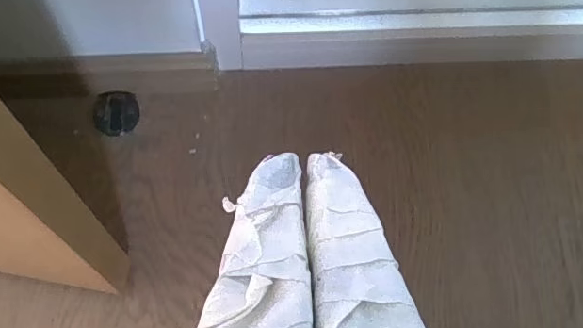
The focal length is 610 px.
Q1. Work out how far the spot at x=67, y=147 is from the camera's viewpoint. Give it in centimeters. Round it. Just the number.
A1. 80

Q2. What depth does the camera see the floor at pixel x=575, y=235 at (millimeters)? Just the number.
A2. 783

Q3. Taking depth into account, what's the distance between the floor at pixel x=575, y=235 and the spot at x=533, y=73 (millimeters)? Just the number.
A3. 229

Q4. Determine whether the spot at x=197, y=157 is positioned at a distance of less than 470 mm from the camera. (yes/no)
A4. no

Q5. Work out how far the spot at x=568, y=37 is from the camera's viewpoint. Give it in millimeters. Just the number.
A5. 844

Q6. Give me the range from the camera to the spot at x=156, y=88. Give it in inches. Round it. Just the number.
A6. 33

